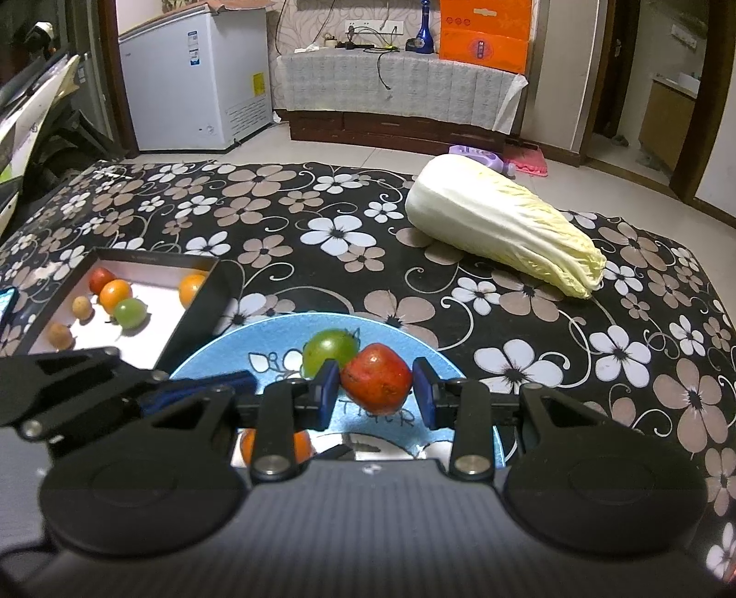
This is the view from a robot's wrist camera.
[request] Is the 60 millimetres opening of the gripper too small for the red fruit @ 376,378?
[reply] no
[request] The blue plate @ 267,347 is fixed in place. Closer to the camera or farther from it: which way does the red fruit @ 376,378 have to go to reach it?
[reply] farther
